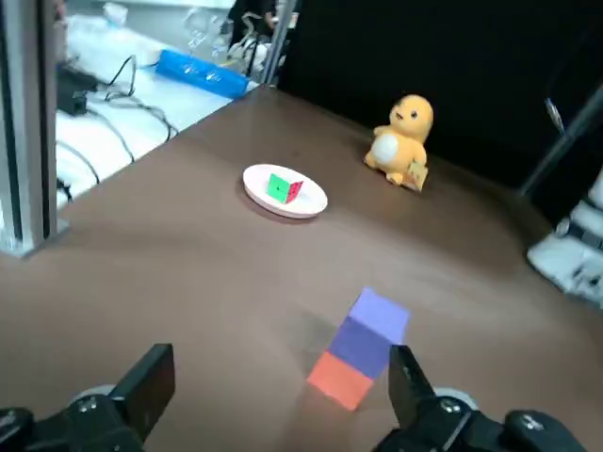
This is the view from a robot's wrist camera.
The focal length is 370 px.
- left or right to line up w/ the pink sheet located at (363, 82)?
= No pink sheet visible
- How far is the purple block from the end of the gripper fingers? In millimeters, please.
= 236
